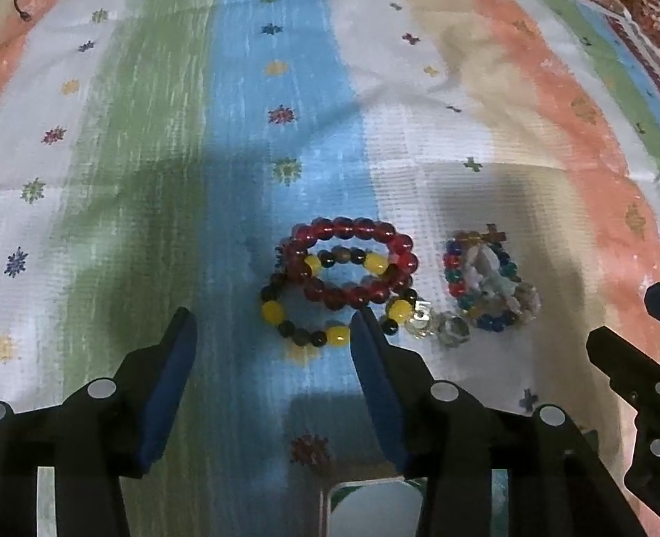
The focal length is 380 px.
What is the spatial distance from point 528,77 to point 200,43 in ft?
1.084

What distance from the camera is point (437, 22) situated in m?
0.342

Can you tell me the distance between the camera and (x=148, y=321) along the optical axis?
195 millimetres

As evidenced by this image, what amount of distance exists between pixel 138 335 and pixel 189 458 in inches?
2.89

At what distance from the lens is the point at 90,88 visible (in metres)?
0.250

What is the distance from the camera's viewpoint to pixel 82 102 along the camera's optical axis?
0.800 ft

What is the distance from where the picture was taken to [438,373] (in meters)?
0.213

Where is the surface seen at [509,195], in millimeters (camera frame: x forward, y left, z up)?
(263, -137, 51)

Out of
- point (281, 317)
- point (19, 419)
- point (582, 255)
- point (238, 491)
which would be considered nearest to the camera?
point (19, 419)

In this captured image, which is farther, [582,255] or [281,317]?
[582,255]

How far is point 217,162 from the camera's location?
0.792 feet

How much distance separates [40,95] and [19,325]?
21.0 cm

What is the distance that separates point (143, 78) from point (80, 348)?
221 millimetres

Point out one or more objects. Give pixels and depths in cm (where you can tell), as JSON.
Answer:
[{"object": "red bead bracelet", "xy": [350, 260]}, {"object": "yellow-and-dark bead bracelet", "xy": [316, 318]}, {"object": "striped cloth", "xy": [173, 125], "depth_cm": 24.8}]

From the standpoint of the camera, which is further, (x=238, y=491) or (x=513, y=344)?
(x=513, y=344)

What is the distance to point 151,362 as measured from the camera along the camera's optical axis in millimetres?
88

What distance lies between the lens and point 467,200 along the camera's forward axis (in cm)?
25.6

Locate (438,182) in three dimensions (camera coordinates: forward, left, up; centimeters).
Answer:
(25.7, -7.8, 5.8)
